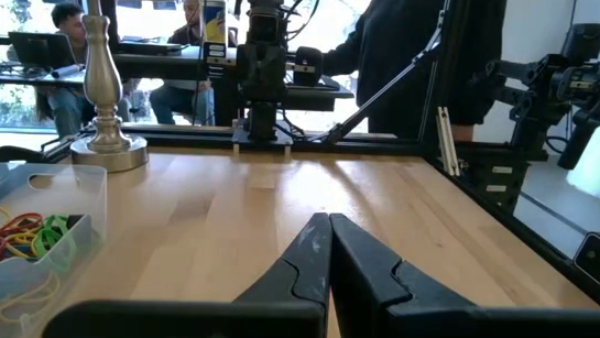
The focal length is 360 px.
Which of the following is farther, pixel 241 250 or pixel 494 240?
pixel 494 240

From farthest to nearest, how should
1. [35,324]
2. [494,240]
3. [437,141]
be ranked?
1. [437,141]
2. [494,240]
3. [35,324]

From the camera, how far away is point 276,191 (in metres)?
0.571

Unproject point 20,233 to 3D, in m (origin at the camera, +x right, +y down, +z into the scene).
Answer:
(-0.271, 0.063, 0.331)

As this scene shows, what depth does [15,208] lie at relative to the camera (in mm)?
402

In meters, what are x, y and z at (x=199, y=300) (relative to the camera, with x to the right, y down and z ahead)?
(-0.094, 0.122, 0.328)

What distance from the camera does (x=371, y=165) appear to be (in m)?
0.721

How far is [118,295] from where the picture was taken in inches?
12.73

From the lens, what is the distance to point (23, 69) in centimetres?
182.3

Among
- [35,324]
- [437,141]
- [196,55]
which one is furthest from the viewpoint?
[196,55]

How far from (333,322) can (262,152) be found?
0.470m

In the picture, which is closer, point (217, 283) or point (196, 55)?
point (217, 283)

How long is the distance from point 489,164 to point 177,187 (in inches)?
25.72

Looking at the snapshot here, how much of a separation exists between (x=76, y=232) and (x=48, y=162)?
0.298 metres

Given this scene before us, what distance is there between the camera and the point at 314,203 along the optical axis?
1.767 ft

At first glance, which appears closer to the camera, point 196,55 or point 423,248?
point 423,248

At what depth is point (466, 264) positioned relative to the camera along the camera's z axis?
1.381 ft

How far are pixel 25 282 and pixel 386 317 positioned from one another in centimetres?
31.6

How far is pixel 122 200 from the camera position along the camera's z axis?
49.6 centimetres

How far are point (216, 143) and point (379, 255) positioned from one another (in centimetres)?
69.2

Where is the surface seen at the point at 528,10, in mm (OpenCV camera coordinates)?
(1647, -1143, 2610)

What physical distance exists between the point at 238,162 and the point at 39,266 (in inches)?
16.53

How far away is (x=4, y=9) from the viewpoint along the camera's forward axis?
8.636 feet
